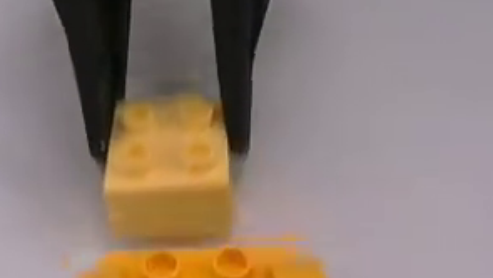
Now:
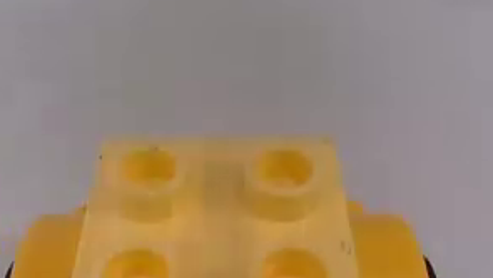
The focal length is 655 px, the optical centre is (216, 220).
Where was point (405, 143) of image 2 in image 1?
[352, 193]
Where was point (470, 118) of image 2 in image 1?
[402, 173]
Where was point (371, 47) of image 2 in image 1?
[330, 116]
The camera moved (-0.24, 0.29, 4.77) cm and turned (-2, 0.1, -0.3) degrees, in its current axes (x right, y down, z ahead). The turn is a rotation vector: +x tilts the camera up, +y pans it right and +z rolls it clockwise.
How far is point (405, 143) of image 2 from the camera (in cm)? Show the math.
Match in image 1: (352, 193)
Lens distortion: small
Corrected for the turn = (352, 193) rotated by (2, -0.1, 0.3) degrees = (351, 171)
Parallax in x = 351 - 405 = -54 px
Pixels from centre = 351 - 216 = 135 px
Depth = (focal length * move right - pixels from centre * move ahead) / parallax = (655 * (-0.24) - 135 * 4.77) / (-54) = (-157.2 - 643.95) / (-54) = -801.15 / (-54) = 14.8 cm
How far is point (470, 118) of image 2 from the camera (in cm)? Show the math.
Match in image 1: (402, 173)
Lens distortion: small
Corrected for the turn = (402, 173) rotated by (2, -0.1, 0.3) degrees = (402, 151)
Parallax in x = 402 - 470 = -68 px
Pixels from centre = 402 - 216 = 186 px
Depth = (focal length * move right - pixels from centre * move ahead) / parallax = (655 * (-0.24) - 186 * 4.77) / (-68) = (-157.2 - 887.22) / (-68) = -1044.42 / (-68) = 15.4 cm
